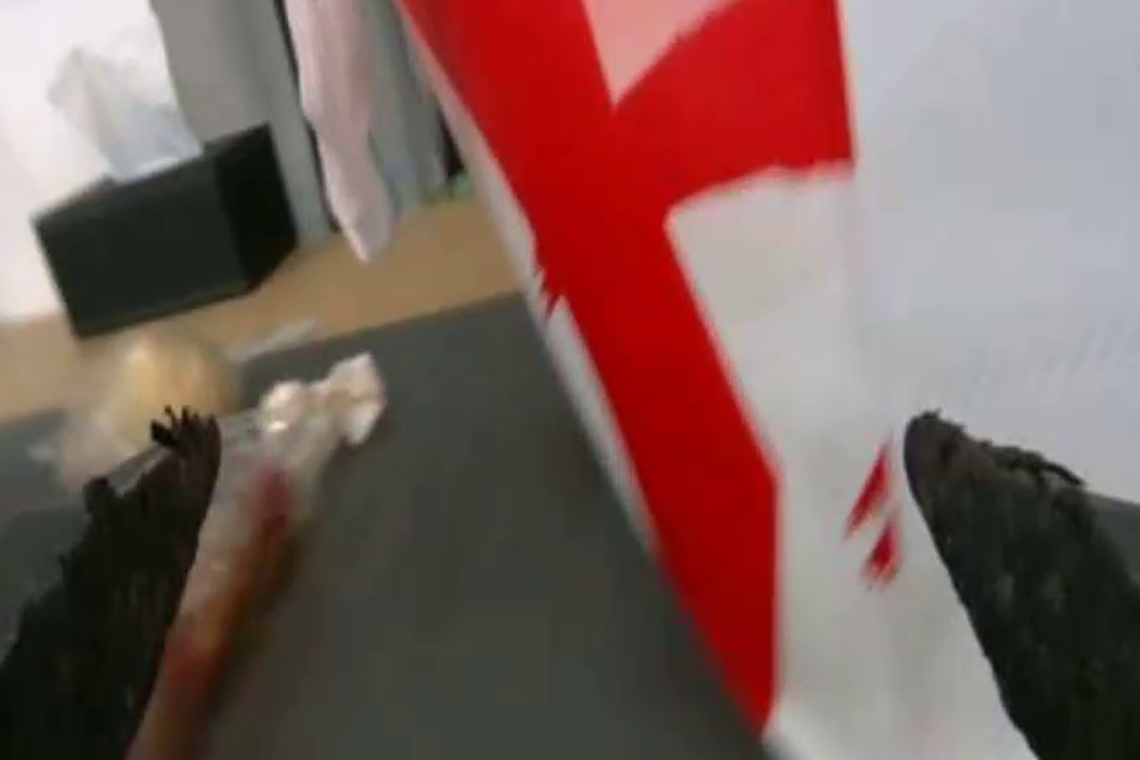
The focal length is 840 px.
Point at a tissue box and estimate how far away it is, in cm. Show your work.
Pixel: (182, 237)
Edge pixels: (54, 279), (286, 197)
Size in pixels = √((286 - 54)² + (279 - 197)²) = 246 px
Physical size ≈ 22.7 cm
Depth = focal length × physical size / size in pixels = 840 × 22.7 / 246 = 77.5 cm
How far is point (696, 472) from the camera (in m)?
0.198
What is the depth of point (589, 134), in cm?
18.3
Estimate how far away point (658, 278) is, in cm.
18.4
